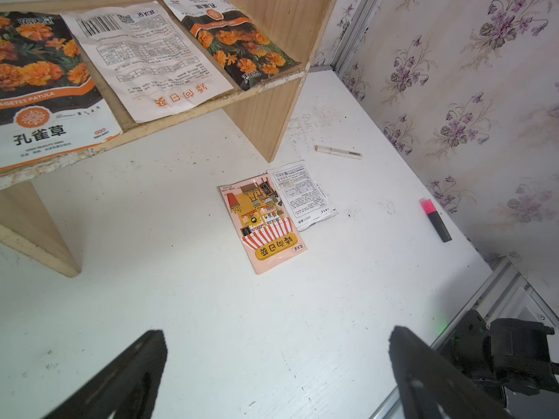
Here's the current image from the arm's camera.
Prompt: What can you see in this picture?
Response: A white tabletop with a few packets, a thin white stick-like item and a pink-and-black marker on it, next to a wooden shelf holding flower seed packets and a wall with purple floral wallpaper.

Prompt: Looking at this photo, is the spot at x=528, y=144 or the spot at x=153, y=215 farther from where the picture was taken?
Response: spot at x=528, y=144

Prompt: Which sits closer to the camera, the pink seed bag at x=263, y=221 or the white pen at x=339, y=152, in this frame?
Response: pink seed bag

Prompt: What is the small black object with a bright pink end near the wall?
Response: It looks like a pink highlighter or marker.

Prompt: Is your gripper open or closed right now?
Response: It's open.

